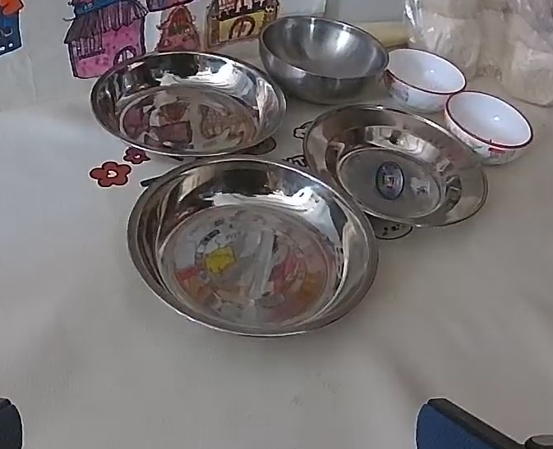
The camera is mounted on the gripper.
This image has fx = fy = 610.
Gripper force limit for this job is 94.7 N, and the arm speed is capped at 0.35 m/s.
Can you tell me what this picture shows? Several shiny metal dishes and two small white bowls with red rims sit on a pale, decorated surface, with the dark tips of a gripper at the bottom edge.
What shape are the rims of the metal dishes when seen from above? Round
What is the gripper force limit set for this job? 94.7 N
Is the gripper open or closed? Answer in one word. Open
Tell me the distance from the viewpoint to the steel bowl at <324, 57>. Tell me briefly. Roughly 59.9 centimetres.
